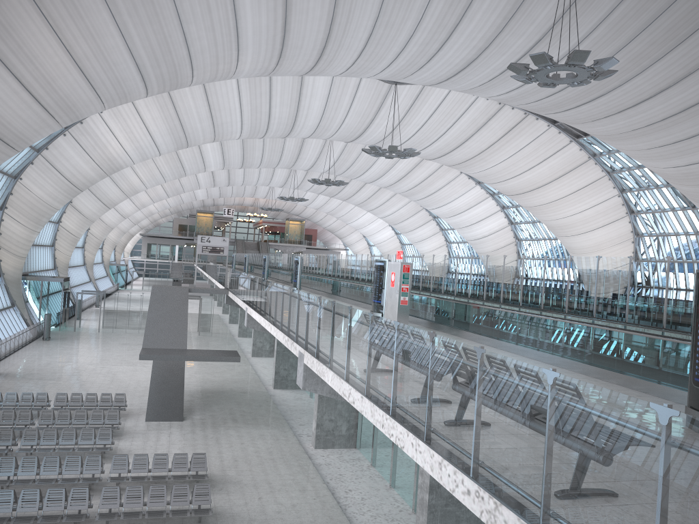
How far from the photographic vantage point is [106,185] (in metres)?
57.8

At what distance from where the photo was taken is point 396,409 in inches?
258

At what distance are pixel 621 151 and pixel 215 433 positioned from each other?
32.3 meters

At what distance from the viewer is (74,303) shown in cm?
4678

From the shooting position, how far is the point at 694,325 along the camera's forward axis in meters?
7.18

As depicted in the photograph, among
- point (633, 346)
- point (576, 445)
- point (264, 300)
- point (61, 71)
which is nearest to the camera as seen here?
point (576, 445)

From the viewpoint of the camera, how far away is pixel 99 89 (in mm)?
25458

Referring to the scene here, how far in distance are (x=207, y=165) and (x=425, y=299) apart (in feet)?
160

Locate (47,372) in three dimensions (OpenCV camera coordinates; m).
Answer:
(-15.56, 5.71, 31.18)

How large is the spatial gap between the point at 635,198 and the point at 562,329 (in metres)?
41.6

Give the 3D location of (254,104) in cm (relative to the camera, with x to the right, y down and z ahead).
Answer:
(-659, -1093, 4188)

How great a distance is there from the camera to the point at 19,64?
22207 millimetres

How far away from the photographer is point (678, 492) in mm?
2903

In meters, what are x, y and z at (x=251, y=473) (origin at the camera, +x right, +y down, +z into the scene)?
(-3.02, 6.52, 18.68)

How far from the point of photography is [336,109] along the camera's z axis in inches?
1728

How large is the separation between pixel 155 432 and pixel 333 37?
18065mm

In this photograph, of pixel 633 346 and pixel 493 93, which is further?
pixel 493 93

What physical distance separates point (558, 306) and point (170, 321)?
16.9 metres

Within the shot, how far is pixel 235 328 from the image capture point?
5680 centimetres

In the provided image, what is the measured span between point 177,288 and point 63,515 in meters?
15.4

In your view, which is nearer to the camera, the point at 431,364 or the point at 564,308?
the point at 431,364

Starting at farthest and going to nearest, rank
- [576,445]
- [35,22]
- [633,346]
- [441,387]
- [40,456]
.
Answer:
[35,22]
[40,456]
[633,346]
[441,387]
[576,445]

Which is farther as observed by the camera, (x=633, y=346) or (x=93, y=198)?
(x=93, y=198)
